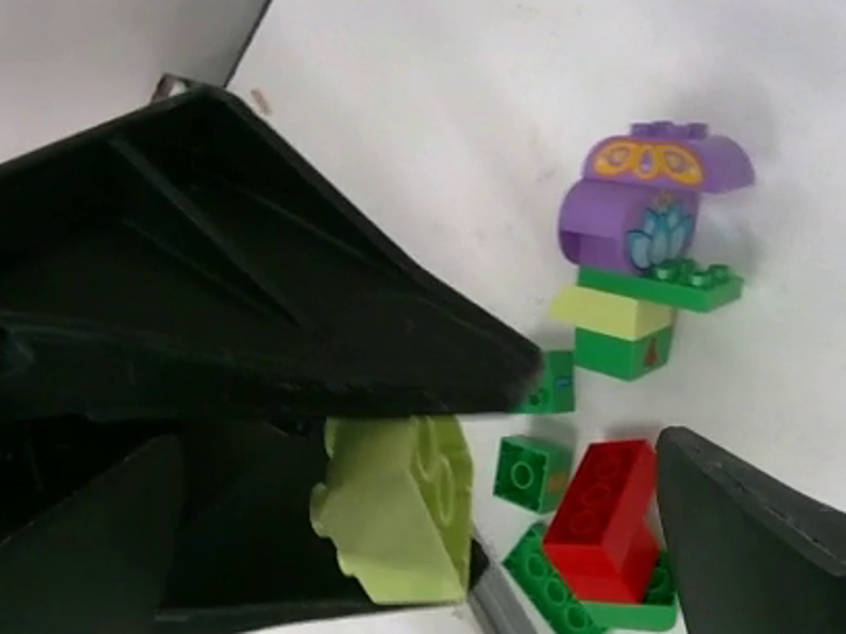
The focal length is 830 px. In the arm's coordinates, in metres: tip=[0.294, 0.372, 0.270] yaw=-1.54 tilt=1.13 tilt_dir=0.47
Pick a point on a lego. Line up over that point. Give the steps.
Lego: at (400, 493)
Where the gripper would land: (418, 449)
Offset right in the image ≈ 0.005 m, after correcting for the viewing angle (in raw pixels, the point is left of the landing spot)
Offset up in the image ≈ -0.007 m
Image right, in the arm's axes = (cos(yaw), sin(yaw)) = (cos(-1.54), sin(-1.54)) = (0.031, -1.000)
Image up, in the arm's axes = (-sin(yaw), cos(yaw)) = (1.000, 0.031)
Move = offset right × image right + offset up × image up = 0.005 × (0.031, -1.000) + (-0.007) × (1.000, 0.031) = (-0.007, -0.005) m
Target = tip + move = (0.294, 0.372) + (-0.007, -0.005) = (0.287, 0.367) m
Length of the move = √((-0.007)² + (-0.005)²) = 0.009 m
Lined up already (within 0.02 m)? 0.009 < 0.02, so yes
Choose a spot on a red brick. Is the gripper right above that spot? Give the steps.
Red brick: at (605, 512)
Where the gripper would land: (418, 449)
Offset right in the image ≈ -0.087 m, after correcting for the viewing angle (in raw pixels, the point is right of the landing spot)
Offset up in the image ≈ -0.036 m
Image right, in the arm's axes = (cos(yaw), sin(yaw)) = (cos(-1.54), sin(-1.54)) = (0.031, -1.000)
Image up, in the arm's axes = (-sin(yaw), cos(yaw)) = (1.000, 0.031)
Move = offset right × image right + offset up × image up = -0.087 × (0.031, -1.000) + (-0.036) × (1.000, 0.031) = (-0.039, 0.086) m
Target = tip + move = (0.294, 0.372) + (-0.039, 0.086) = (0.255, 0.458) m
Length of the move = √((-0.039)² + 0.086²) = 0.094 m
Lined up (within 0.02 m)? 0.094 ≥ 0.02, so no
